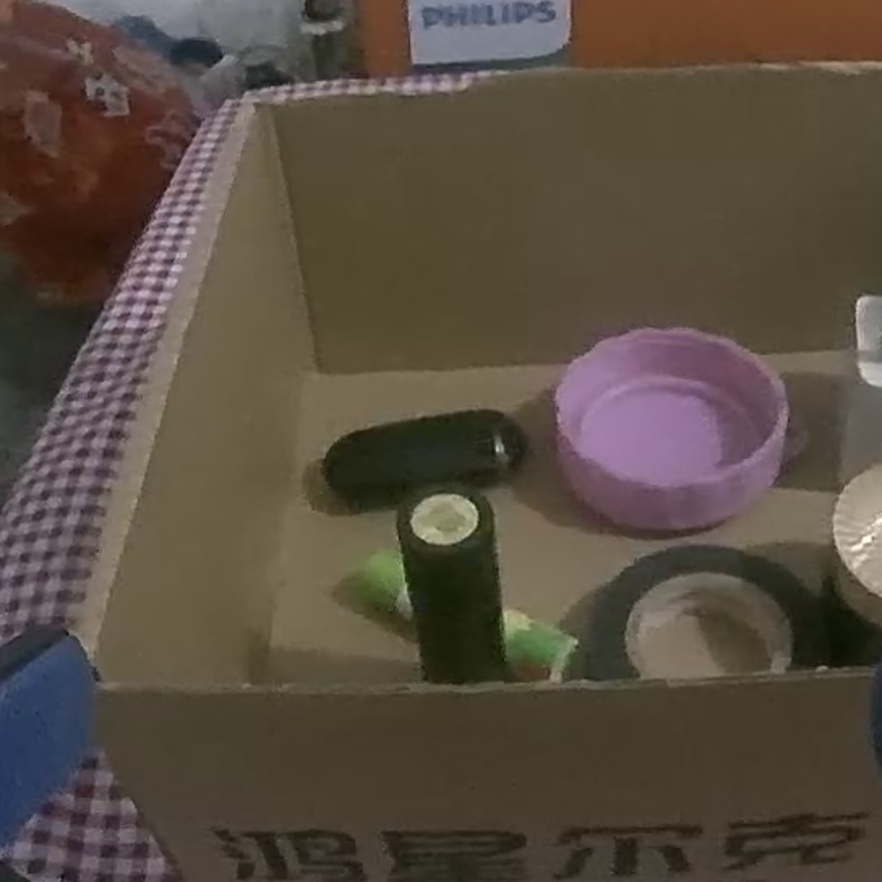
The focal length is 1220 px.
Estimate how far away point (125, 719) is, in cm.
20.7
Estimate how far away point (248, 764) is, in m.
0.218
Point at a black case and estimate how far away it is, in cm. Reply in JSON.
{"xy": [422, 453], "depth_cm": 38.2}
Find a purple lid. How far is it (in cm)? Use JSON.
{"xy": [668, 428], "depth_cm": 38.9}
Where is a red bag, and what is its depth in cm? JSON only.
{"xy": [41, 137], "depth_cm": 100.1}
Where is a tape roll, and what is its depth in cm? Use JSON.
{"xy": [696, 626], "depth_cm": 33.6}
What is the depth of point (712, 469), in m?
0.379
